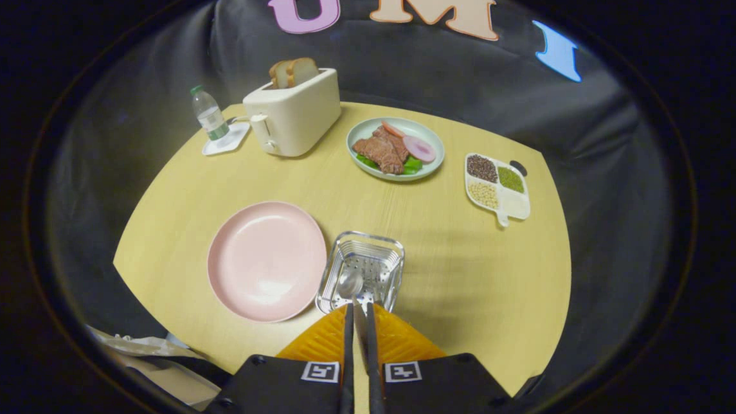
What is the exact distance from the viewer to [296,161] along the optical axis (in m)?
0.425

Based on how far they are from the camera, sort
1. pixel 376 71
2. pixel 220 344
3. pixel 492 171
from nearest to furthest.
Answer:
1. pixel 220 344
2. pixel 492 171
3. pixel 376 71

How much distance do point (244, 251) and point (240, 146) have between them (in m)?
0.343

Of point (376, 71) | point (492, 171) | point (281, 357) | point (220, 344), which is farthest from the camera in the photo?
point (376, 71)

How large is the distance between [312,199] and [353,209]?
0.262 feet

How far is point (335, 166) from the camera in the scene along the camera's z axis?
1.365 feet

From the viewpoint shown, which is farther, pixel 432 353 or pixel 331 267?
pixel 331 267

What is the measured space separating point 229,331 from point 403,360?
0.334 meters

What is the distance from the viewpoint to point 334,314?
0.119 metres

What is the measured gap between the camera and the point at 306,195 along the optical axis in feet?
1.235

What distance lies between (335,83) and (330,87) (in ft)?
0.096

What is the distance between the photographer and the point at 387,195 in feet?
1.234

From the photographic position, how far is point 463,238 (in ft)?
1.081

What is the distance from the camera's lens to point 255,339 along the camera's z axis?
230 mm

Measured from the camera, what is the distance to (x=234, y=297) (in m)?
0.253

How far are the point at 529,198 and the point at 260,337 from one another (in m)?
0.618

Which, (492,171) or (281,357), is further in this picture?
(492,171)

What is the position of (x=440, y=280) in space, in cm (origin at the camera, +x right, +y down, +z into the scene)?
(11.3, 12.8, 29.1)

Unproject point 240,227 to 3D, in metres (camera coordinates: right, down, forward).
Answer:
(-0.224, 0.036, 0.319)

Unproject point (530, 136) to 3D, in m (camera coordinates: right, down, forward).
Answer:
(0.495, -0.261, 0.463)

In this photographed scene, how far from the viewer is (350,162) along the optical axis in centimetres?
42.1

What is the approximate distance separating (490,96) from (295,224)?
0.620 meters
